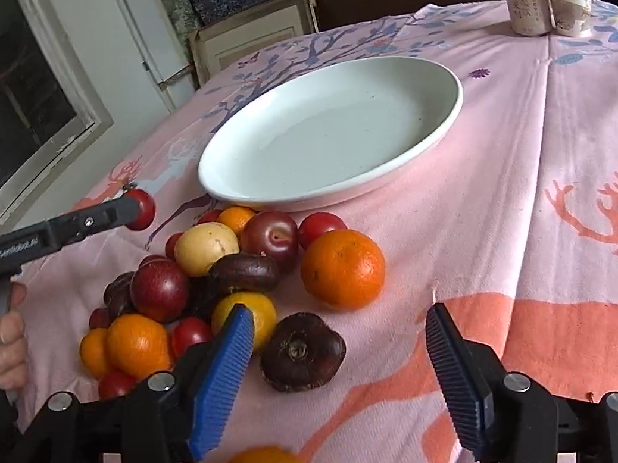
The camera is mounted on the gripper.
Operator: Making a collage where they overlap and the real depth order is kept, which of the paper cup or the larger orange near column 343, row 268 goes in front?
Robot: the larger orange
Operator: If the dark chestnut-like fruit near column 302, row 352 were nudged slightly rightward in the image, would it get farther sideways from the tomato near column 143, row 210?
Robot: yes
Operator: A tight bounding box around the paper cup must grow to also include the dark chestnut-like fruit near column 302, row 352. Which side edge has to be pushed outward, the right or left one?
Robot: left
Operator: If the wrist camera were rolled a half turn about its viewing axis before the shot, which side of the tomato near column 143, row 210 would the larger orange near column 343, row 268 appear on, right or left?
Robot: left
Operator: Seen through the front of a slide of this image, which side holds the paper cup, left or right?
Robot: right
